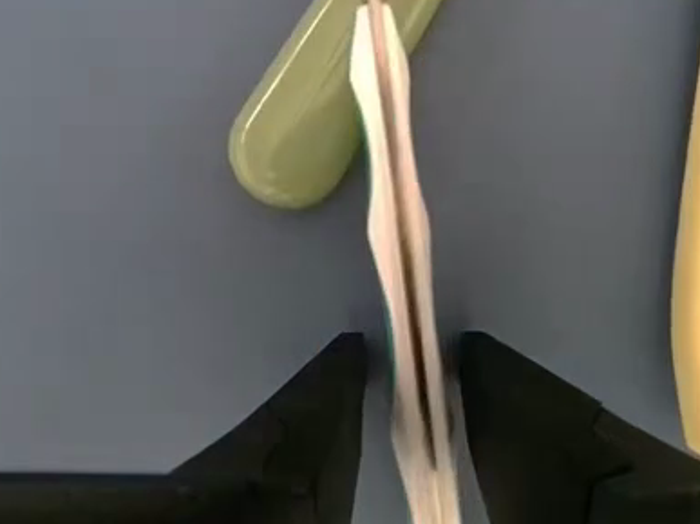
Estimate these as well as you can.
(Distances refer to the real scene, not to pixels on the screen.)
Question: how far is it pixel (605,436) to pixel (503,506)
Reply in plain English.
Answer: They're about 2.4 centimeters apart.

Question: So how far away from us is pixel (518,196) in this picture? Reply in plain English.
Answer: Estimated at 10.7 centimeters.

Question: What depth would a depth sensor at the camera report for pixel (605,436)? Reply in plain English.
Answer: I'd estimate 6.7 centimeters.

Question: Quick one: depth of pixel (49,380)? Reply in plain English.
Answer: The camera is 11.3 centimeters from pixel (49,380).

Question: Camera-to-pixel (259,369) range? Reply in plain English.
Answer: I'd estimate 11.3 centimeters.

